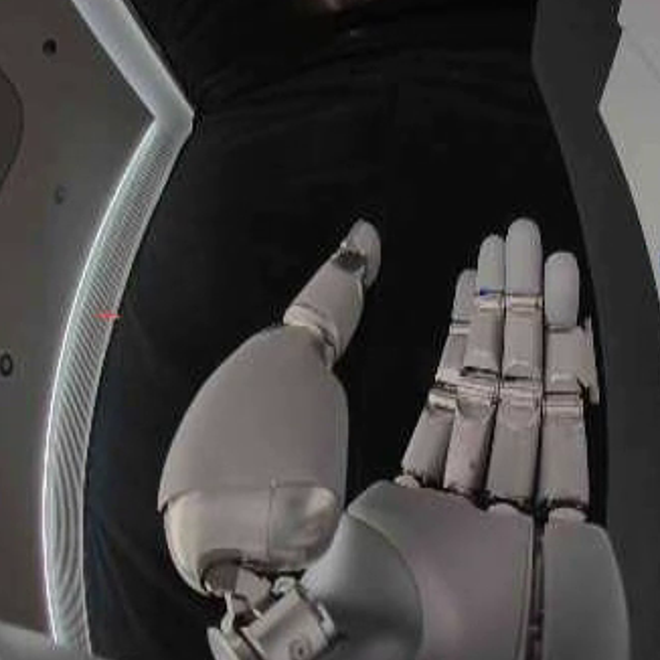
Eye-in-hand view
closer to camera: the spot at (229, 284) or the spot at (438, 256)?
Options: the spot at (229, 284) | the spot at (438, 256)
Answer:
the spot at (438, 256)
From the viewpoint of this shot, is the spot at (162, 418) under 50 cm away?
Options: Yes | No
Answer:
No
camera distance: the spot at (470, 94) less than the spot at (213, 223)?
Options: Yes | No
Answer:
Yes
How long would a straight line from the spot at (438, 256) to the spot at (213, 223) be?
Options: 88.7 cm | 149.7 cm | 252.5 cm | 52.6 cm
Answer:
88.7 cm
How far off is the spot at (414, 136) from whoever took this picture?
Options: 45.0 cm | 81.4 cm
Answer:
81.4 cm
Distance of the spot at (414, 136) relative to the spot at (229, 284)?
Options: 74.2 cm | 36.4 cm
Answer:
74.2 cm
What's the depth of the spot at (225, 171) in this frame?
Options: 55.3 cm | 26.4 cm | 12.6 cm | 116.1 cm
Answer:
116.1 cm
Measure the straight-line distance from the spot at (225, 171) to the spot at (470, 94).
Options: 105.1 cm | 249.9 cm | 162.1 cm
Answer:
105.1 cm
